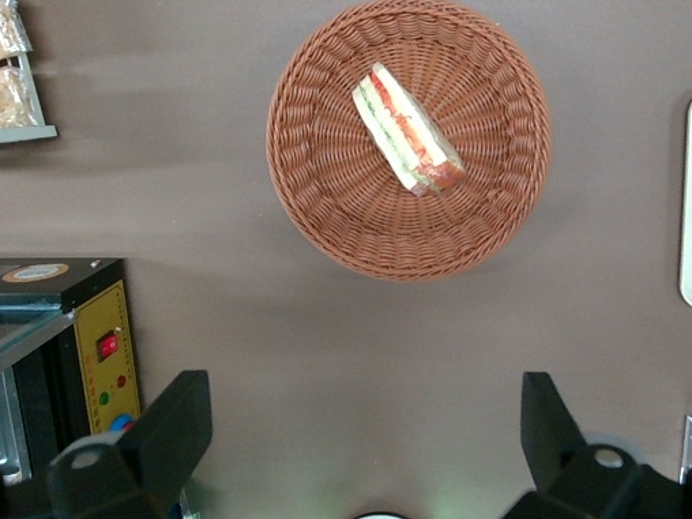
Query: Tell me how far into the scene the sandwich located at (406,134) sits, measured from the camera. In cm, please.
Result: Around 49.2 centimeters
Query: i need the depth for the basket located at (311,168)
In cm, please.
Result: Around 59.5 centimeters
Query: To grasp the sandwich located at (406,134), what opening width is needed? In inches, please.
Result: Around 2.2 inches
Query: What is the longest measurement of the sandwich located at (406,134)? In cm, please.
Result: Around 13.6 centimeters
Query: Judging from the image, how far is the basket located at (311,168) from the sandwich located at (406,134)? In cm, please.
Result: Around 15.0 centimeters
